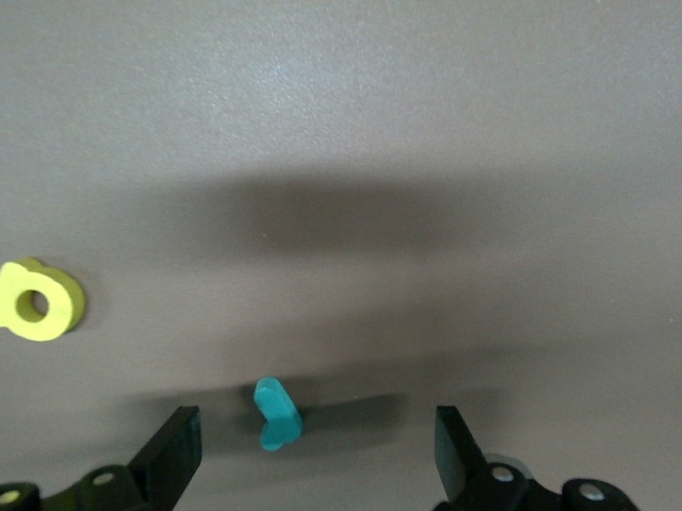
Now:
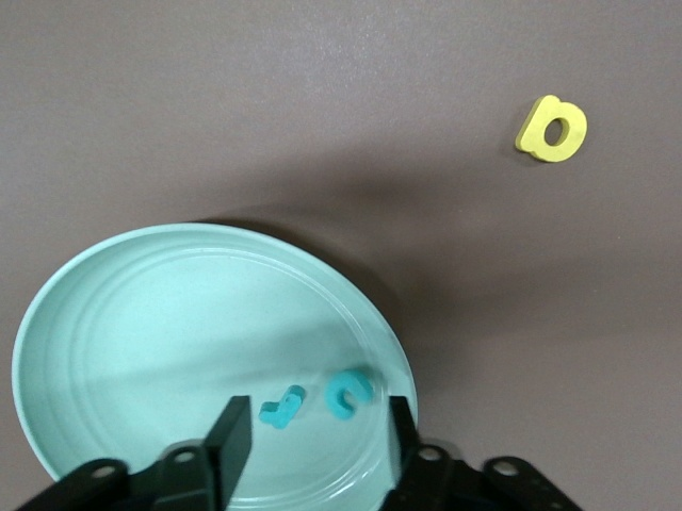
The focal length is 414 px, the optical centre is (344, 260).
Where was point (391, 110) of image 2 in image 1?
out of view
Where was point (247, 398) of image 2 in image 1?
on the gripper
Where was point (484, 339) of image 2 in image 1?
out of view
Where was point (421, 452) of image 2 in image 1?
on the gripper
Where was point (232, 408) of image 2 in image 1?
on the gripper
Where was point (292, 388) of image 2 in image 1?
out of view
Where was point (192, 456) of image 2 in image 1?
on the gripper
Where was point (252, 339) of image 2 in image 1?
out of view
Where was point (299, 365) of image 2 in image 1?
out of view
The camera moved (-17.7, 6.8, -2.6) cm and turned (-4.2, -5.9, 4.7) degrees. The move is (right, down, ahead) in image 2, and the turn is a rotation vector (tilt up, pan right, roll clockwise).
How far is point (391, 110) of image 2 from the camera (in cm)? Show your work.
In image 1: out of view, so can't triangulate
Depth by eye ≈ 17.8 cm
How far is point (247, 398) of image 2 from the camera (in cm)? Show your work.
In image 1: it moves with the camera, so can't triangulate
Depth by eye ≈ 15.4 cm
